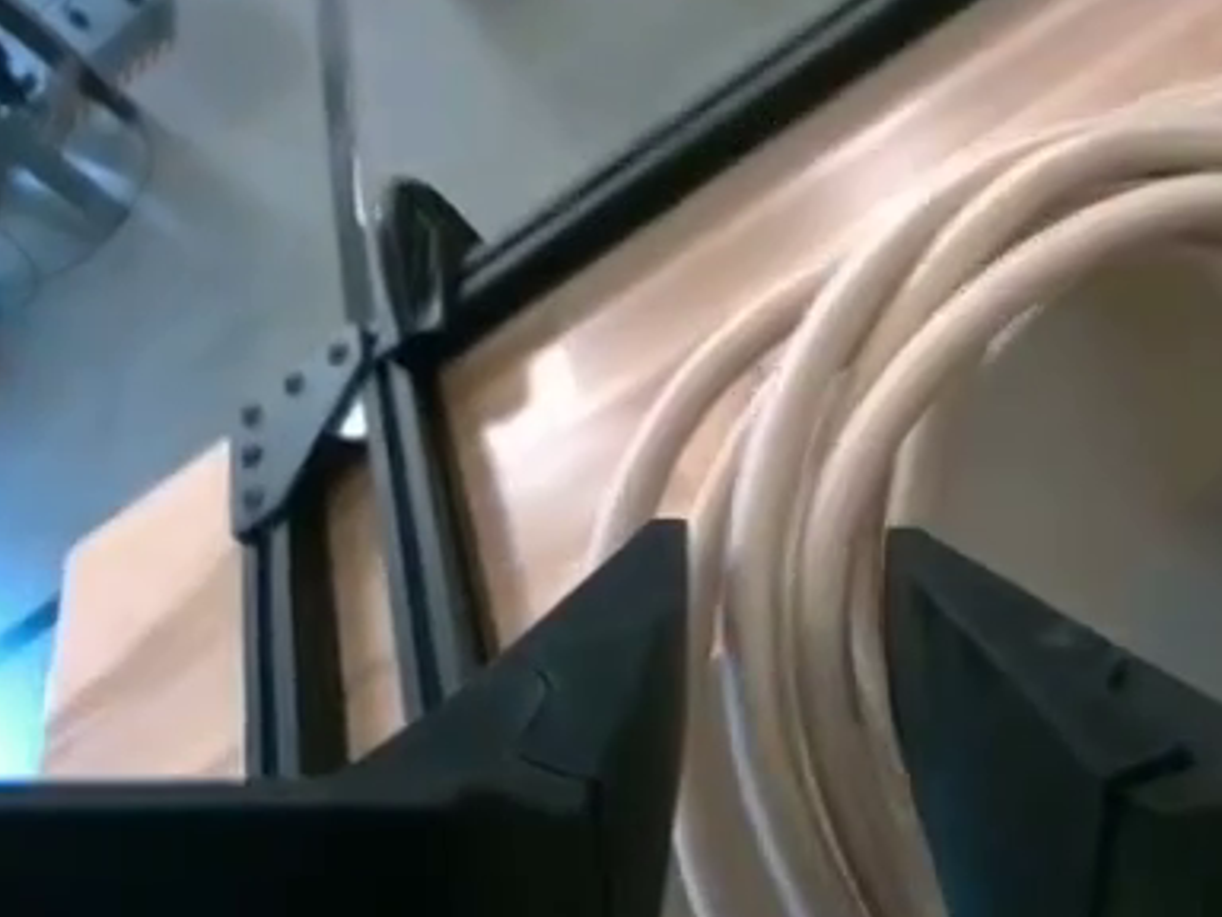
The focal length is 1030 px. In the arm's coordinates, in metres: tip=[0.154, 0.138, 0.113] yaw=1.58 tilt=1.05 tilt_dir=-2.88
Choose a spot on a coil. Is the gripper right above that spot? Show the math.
Coil: at (778, 539)
Spot straight below the gripper: (797, 583)
Gap right in the picture ~ -0.002 m
Gap up in the picture ~ 0.005 m
Picture right, in the arm's axes = (cos(yaw), sin(yaw)) = (cos(1.58), sin(1.58)) = (-0.009, 1.000)
Picture up, in the arm's axes = (-sin(yaw), cos(yaw)) = (-1.000, -0.009)
Move = gap right * picture right + gap up * picture up = -0.002 * (-0.009, 1.000) + 0.005 * (-1.000, -0.009) = (-0.005, -0.002) m
Target = tip + move = (0.154, 0.138) + (-0.005, -0.002) = (0.149, 0.136) m
Distance to move = sqrt((-0.005)**2 + (-0.002)**2) = 0.005 m
Lined up (within 0.02 m)? 0.005 < 0.02, so yes
